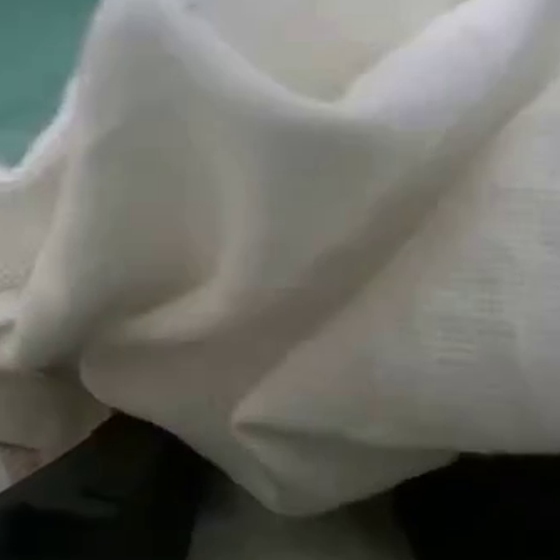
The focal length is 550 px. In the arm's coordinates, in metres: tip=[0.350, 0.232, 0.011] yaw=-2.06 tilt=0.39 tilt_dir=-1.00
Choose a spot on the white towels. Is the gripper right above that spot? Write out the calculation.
White towels: at (368, 245)
Where the gripper would land: (286, 394)
Offset right in the image ≈ -0.004 m
Offset up in the image ≈ 0.025 m
Image right, in the arm's axes = (cos(yaw), sin(yaw)) = (cos(-2.06), sin(-2.06)) = (-0.470, -0.883)
Image up, in the arm's axes = (-sin(yaw), cos(yaw)) = (0.883, -0.470)
Move = offset right × image right + offset up × image up = -0.004 × (-0.470, -0.883) + 0.025 × (0.883, -0.470) = (0.024, -0.008) m
Target = tip + move = (0.350, 0.232) + (0.024, -0.008) = (0.374, 0.224) m
Length of the move = √(0.024² + (-0.008)²) = 0.025 m
Lined up (within 0.02 m)? 0.025 ≥ 0.02, so no
